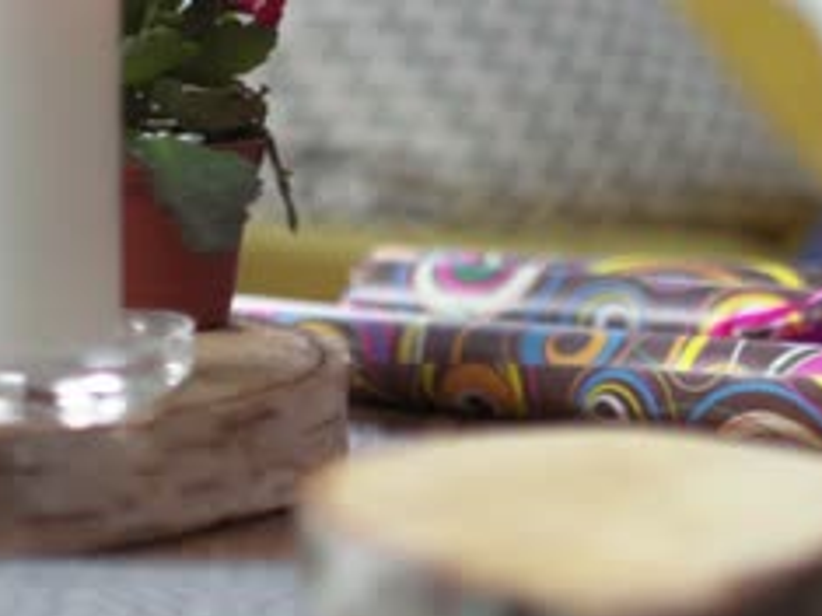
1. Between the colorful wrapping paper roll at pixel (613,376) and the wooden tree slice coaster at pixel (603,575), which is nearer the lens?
wooden tree slice coaster
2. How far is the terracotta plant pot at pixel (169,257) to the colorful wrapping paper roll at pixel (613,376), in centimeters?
14.0
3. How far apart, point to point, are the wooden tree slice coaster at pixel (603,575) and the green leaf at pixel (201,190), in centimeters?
37.1
